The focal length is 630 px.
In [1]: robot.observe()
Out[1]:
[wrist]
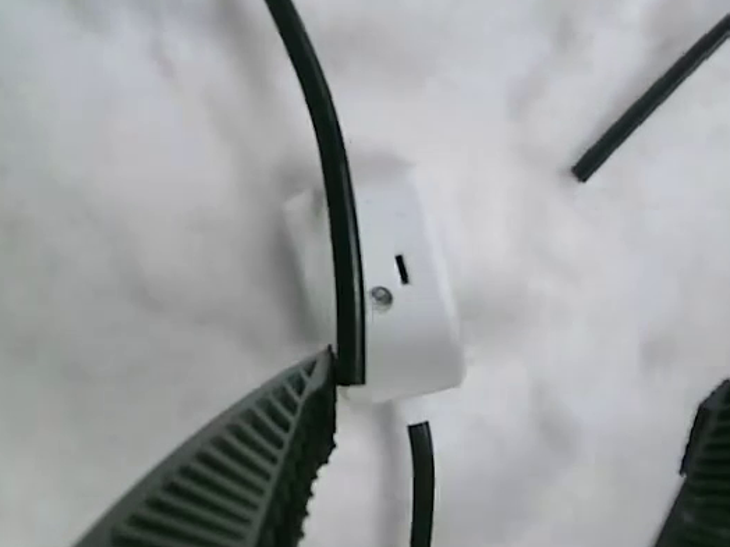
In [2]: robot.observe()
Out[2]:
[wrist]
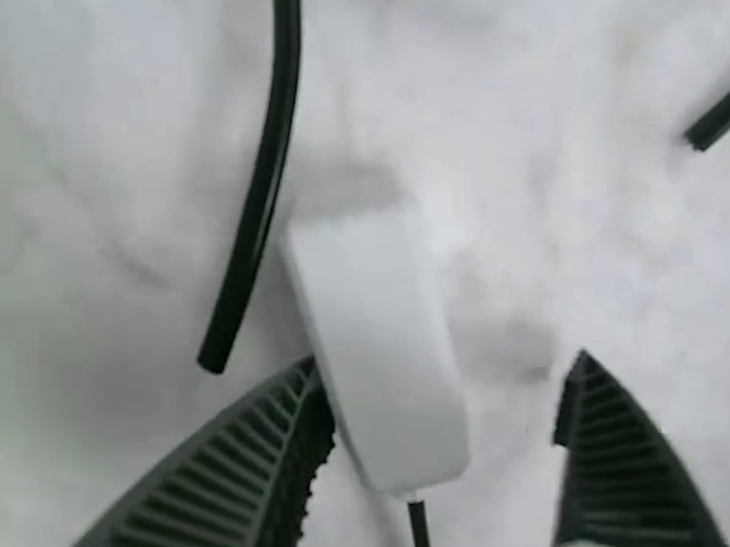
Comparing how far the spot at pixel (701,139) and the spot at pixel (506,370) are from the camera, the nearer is the spot at pixel (701,139).
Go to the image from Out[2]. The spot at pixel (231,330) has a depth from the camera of 122 mm.
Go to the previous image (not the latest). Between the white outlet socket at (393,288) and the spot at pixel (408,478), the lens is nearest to the white outlet socket at (393,288).
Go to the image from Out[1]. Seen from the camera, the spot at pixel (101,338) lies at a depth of 161 mm.
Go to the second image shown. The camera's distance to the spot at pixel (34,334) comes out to 134 mm.
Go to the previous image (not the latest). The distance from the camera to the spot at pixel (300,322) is 156 mm.
